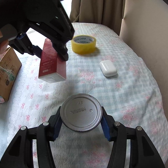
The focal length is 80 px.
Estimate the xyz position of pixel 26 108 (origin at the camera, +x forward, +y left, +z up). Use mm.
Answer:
(154, 147, -61)

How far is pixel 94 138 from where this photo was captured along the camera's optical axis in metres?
0.122

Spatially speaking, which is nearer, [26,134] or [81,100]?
[26,134]

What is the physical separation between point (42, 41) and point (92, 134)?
441 millimetres

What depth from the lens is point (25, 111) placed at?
14.9 centimetres

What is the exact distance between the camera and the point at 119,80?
205 millimetres

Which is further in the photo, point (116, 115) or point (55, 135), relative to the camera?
point (116, 115)

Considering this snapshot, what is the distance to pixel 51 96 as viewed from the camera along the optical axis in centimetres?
17.9

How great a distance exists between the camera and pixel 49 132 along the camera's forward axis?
0.061 metres

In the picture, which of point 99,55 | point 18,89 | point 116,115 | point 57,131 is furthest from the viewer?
point 99,55

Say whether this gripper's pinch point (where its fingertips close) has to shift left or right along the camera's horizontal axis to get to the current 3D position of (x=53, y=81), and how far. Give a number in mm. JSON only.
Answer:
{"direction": "left", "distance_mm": 53}

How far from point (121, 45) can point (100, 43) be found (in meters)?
0.122

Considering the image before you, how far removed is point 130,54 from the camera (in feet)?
0.957

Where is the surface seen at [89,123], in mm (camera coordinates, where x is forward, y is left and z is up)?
(80, -6, -44)

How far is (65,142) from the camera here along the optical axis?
0.118 m

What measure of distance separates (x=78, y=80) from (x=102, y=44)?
8.37 inches

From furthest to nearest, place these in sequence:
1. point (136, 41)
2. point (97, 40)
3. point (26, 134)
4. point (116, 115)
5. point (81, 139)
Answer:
point (136, 41) → point (97, 40) → point (116, 115) → point (81, 139) → point (26, 134)

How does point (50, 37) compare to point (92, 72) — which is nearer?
point (50, 37)

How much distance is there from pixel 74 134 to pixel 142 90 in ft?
0.712

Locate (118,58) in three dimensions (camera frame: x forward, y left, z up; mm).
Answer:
(260, -124, 95)

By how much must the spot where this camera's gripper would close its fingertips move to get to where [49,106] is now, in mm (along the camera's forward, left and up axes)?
(39, 74, -6)

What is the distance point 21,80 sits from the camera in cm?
20.3

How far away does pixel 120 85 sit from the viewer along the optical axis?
0.197 meters

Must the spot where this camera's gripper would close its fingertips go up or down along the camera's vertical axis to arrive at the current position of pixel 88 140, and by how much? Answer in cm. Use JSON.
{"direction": "down", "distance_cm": 6.2}

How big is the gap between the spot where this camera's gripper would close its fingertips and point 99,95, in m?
0.070

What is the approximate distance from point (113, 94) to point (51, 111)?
151mm

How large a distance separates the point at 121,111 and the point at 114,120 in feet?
0.303
